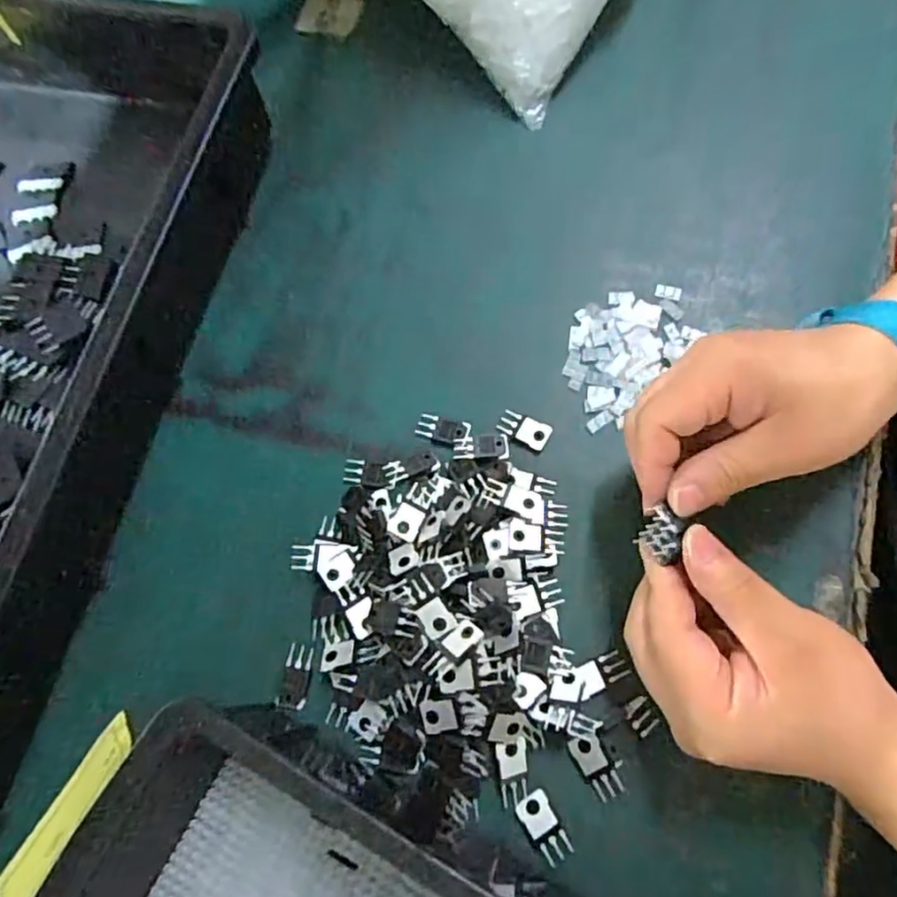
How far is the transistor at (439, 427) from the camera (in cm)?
36.7
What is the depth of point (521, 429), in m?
0.363
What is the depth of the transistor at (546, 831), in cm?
29.9
